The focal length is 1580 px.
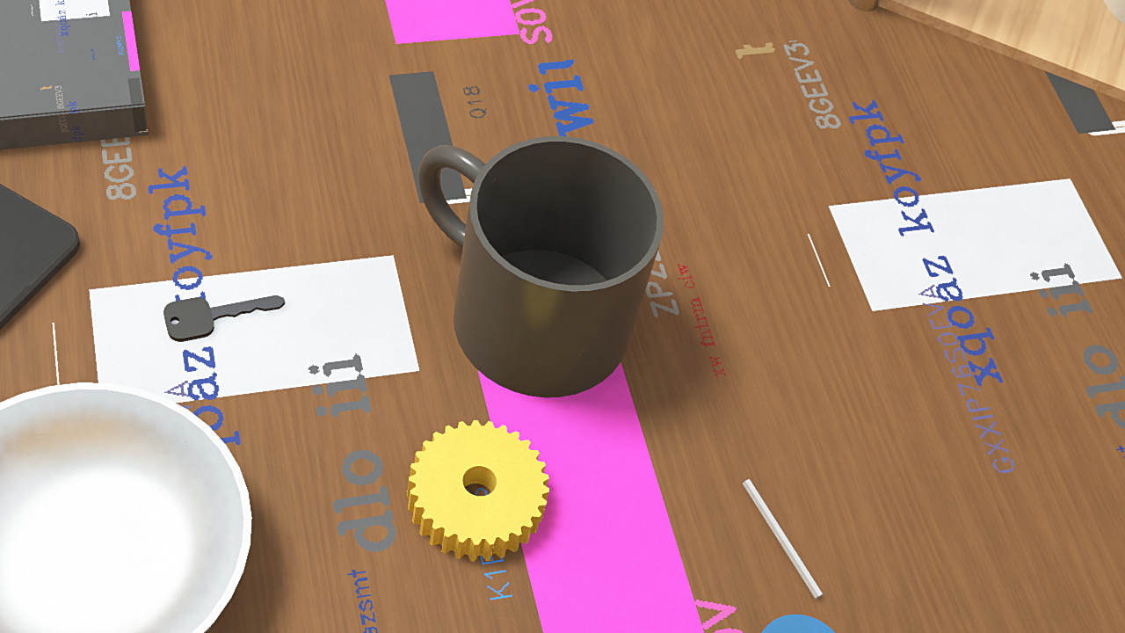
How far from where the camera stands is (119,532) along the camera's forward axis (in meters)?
0.64

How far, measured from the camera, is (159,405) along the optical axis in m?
0.65

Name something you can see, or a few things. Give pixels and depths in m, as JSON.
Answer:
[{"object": "gear", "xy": [470, 512], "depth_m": 0.657}, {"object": "mug", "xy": [553, 237], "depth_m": 0.745}]

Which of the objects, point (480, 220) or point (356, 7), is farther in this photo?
point (356, 7)

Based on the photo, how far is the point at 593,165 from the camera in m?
0.70

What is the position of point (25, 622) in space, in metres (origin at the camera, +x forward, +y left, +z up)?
(0.616, 0.210, -0.119)

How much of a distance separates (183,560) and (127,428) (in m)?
0.06

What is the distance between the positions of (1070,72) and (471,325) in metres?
0.39

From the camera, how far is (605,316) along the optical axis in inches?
26.26

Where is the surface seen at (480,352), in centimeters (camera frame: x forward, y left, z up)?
(70.4, 3.7, -1.6)

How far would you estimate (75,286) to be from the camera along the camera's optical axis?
2.333 ft

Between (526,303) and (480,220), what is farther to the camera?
(480,220)

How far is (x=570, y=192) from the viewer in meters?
0.72

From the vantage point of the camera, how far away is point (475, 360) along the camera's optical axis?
712mm

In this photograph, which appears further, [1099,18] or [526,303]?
[1099,18]

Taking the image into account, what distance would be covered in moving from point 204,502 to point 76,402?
0.07 metres

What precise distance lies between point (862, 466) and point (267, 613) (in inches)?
10.69

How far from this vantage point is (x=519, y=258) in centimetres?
74.9
